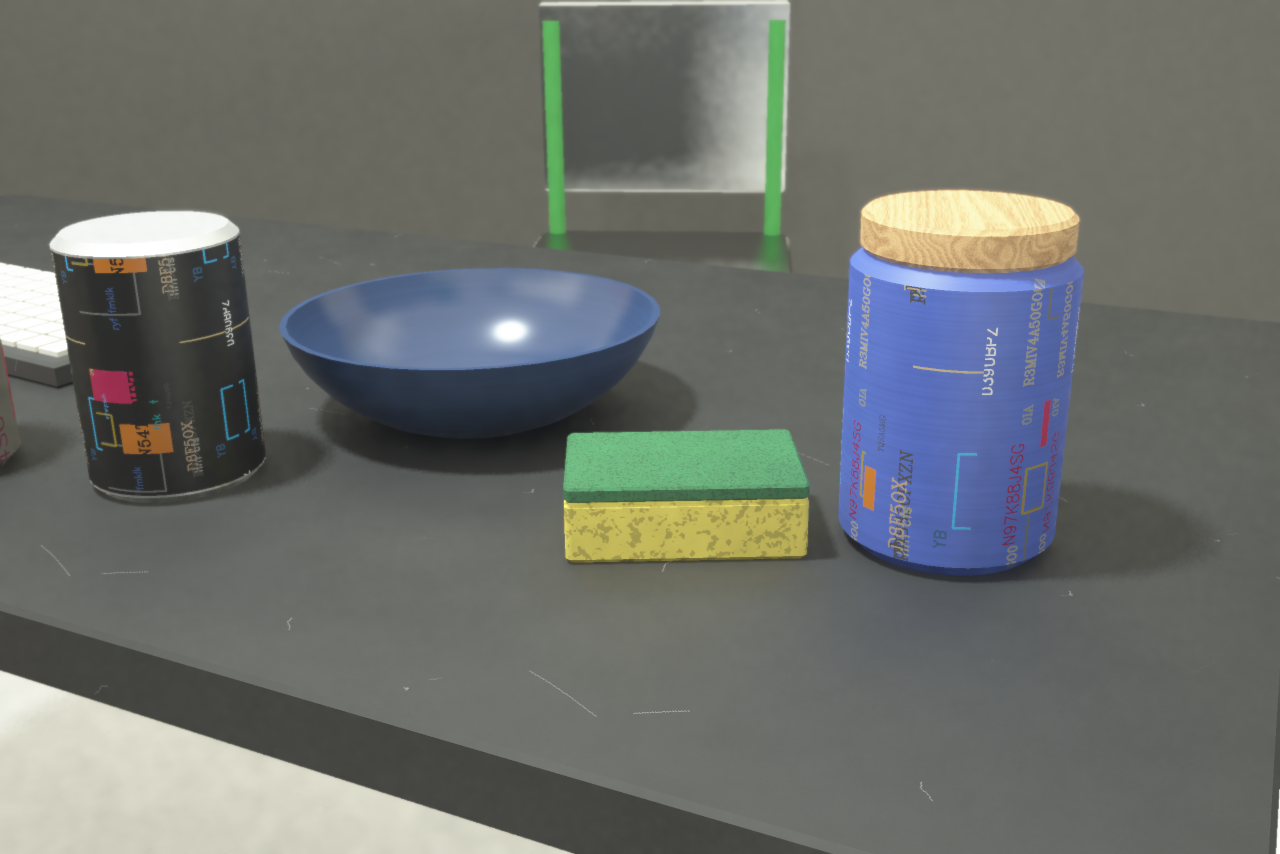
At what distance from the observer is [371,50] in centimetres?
282.5

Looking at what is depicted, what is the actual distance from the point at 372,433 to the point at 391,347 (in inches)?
3.18

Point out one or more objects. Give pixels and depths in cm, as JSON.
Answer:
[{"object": "can", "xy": [160, 353], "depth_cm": 52.3}, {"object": "jar", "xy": [958, 378], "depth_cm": 44.7}]

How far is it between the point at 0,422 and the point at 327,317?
16.2 centimetres

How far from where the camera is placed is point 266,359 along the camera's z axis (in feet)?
2.415

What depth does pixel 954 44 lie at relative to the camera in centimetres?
272.1

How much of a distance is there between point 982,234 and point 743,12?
6.079 feet

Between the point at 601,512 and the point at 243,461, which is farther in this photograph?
the point at 243,461

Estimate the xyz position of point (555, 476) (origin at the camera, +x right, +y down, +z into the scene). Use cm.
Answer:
(-3.7, 2.2, 57.1)

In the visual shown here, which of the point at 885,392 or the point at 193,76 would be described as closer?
the point at 885,392

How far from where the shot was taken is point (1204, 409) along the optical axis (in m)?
0.643

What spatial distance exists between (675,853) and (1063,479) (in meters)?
0.281

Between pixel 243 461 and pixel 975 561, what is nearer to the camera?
pixel 975 561

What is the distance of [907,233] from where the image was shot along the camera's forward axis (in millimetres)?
443

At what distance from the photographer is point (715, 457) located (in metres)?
0.507

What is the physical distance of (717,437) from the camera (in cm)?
52.7

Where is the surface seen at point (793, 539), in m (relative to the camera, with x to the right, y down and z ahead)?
(0.057, 0.042, 0.488)

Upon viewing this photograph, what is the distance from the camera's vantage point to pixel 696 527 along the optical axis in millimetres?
486
